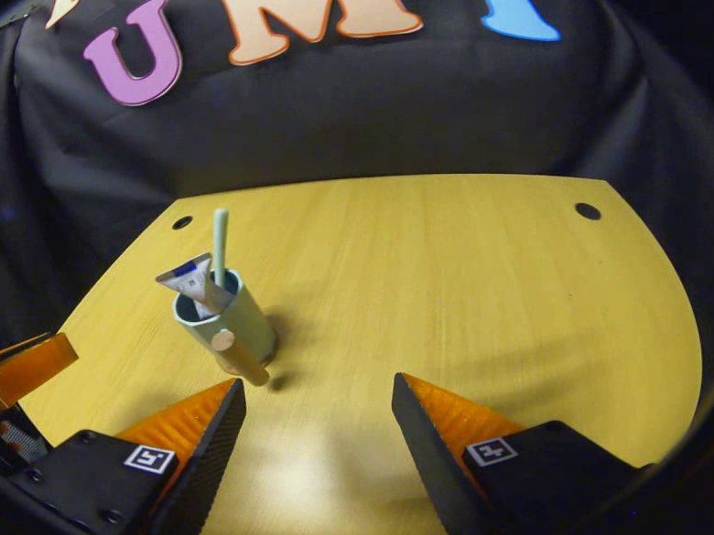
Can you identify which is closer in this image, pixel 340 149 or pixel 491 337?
pixel 491 337

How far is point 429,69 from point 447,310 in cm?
48.7

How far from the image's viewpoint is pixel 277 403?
0.33 m

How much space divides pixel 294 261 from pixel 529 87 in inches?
24.03

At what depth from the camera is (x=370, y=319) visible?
41.0 cm

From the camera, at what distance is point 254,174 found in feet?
2.15

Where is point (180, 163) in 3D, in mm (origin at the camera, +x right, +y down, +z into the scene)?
(-451, -312, 620)

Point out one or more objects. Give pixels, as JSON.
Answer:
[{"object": "cup", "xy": [235, 317]}]

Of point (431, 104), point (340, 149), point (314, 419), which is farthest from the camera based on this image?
point (340, 149)

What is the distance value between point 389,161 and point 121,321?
695mm

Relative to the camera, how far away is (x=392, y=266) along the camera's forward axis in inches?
18.68

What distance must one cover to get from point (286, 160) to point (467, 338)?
1.818 ft

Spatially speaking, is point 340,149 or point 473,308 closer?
point 473,308

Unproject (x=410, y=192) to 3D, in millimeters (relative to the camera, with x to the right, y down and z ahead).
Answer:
(117, -178, 598)

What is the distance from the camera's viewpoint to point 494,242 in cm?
47.9

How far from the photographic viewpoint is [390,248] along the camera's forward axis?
501 mm

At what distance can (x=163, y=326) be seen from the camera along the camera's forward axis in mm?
435

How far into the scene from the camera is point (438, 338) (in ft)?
1.24
